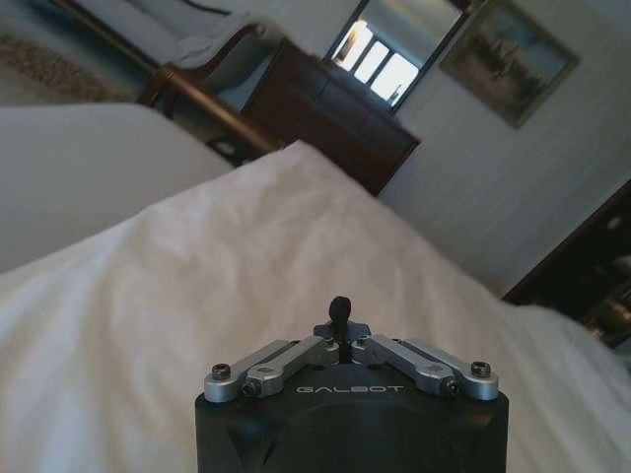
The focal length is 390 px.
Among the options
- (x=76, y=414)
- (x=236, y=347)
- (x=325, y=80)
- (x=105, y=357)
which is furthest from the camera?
(x=325, y=80)

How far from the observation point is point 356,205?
43.89 inches

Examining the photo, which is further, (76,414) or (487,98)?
(487,98)

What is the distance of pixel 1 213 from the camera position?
556 millimetres

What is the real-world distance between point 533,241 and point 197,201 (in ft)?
11.081

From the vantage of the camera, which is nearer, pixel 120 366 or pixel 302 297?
pixel 120 366

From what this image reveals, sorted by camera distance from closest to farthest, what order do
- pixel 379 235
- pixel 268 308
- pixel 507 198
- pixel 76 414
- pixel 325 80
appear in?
pixel 76 414
pixel 268 308
pixel 379 235
pixel 325 80
pixel 507 198

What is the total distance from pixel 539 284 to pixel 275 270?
3.359 m

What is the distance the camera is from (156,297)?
36.5 centimetres

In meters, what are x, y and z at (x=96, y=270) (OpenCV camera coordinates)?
(-0.207, 0.026, 0.361)

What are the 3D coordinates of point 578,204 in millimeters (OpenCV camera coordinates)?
(2137, -311, 3175)

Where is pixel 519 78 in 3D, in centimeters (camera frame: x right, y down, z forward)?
(151.2, -123.3, 290.6)

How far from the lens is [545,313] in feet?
4.635

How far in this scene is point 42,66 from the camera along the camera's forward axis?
6.642 feet

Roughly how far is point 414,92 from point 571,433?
276.4cm

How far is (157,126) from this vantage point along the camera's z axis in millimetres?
1178

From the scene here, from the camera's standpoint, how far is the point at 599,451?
2.344 ft

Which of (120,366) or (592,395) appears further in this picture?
(592,395)

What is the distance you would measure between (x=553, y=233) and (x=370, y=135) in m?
1.839

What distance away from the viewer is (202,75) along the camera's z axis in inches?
96.25

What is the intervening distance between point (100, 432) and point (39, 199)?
1.734 feet

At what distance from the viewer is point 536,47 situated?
9.272 feet

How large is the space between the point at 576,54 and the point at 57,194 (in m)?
3.424
